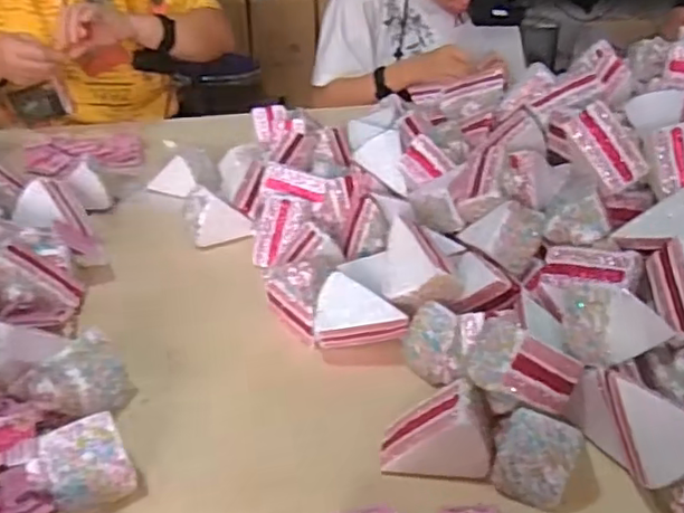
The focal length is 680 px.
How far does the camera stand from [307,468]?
54.0 cm

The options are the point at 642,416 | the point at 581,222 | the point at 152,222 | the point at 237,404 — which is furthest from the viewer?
the point at 152,222

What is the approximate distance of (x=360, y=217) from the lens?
2.544ft

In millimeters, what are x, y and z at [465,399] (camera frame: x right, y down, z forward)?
(96, 111, 519)

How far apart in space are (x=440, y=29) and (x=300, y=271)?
0.94 meters

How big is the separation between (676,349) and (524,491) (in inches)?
7.97

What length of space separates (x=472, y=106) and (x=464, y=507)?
0.59 metres

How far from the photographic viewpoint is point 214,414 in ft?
1.96

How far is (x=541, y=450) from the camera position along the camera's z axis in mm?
496

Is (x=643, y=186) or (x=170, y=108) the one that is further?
(x=170, y=108)

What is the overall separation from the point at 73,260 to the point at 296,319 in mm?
261

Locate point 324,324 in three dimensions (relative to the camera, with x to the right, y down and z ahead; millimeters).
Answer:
(-15, 65, 649)

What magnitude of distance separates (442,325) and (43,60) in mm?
828

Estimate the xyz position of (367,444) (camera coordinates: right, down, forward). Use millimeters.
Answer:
(21, 155, 558)

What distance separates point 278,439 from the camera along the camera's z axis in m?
0.57

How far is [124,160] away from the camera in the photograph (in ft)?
3.58

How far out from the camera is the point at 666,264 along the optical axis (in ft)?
1.98

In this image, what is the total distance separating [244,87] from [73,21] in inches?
40.89

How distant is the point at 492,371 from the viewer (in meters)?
0.51

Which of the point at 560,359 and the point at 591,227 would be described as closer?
the point at 560,359

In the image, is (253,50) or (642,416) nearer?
(642,416)

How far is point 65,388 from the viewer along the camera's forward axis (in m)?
0.57

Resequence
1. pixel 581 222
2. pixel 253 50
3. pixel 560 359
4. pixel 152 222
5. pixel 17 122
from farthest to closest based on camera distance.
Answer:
1. pixel 253 50
2. pixel 17 122
3. pixel 152 222
4. pixel 581 222
5. pixel 560 359
